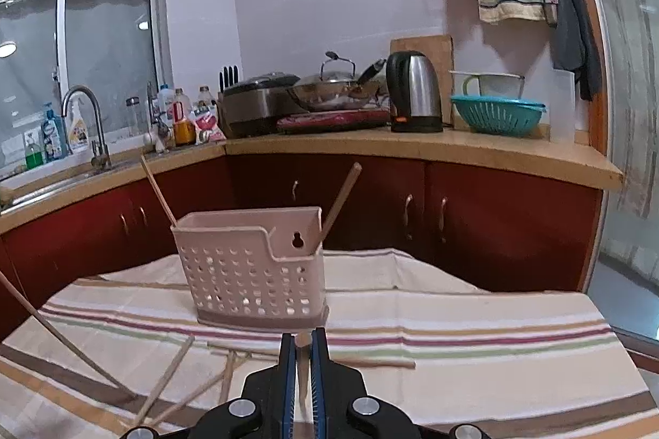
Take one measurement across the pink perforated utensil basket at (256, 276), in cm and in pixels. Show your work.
Actual size ~ 15.5 cm
Edges: (246, 210), (253, 329)
Size in the image = sqrt((253 - 246)**2 + (329 - 210)**2) = 119 px
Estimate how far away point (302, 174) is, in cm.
88.6
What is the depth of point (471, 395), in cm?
28.0
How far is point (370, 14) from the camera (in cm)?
104.3
